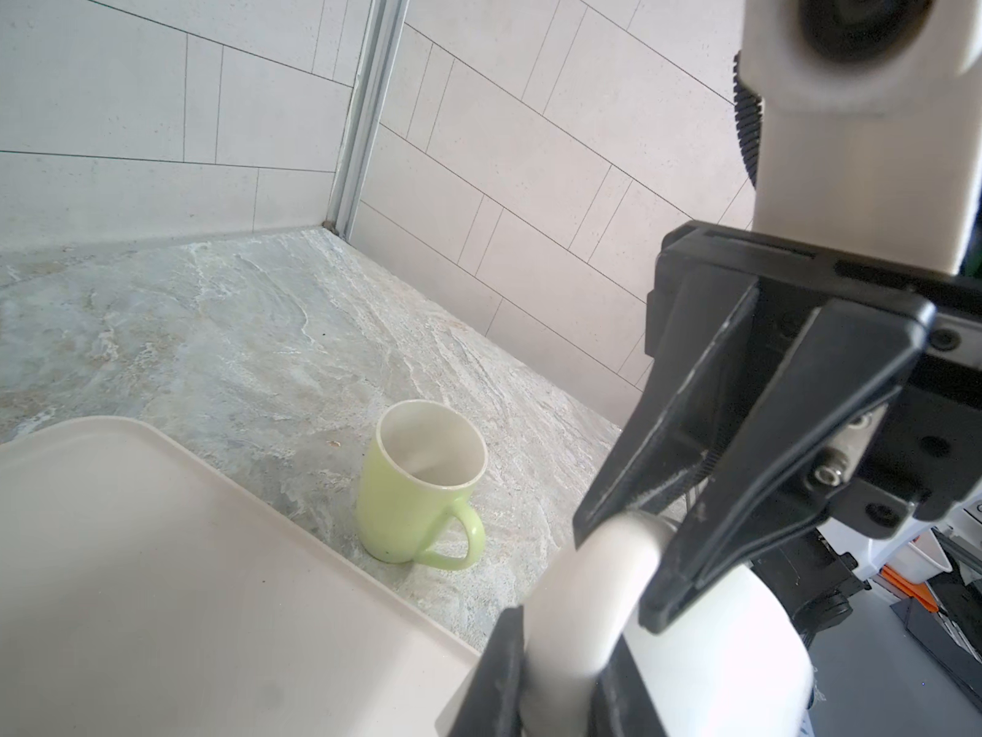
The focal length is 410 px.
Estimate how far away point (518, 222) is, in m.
0.672
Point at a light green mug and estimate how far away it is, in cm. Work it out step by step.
Position in the image: (420, 510)
Opposite edges: (361, 475), (472, 489)
Span in pixels = √((472 - 361)² + (489 - 475)²) = 112 px
True span ≈ 7.8 cm
Distance from the camera = focal length · true span / span in pixels = 410 · 7.8 / 112 = 28.6 cm
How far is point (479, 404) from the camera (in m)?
0.538
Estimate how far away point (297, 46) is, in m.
0.517
